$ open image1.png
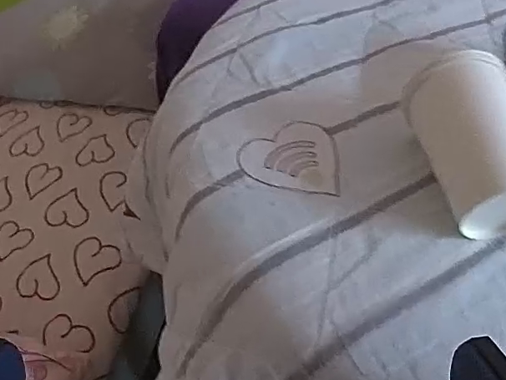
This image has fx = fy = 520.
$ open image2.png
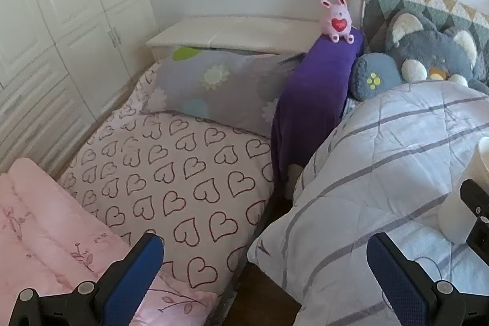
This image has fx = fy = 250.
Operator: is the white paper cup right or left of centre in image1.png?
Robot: right
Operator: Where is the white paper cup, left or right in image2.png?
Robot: right
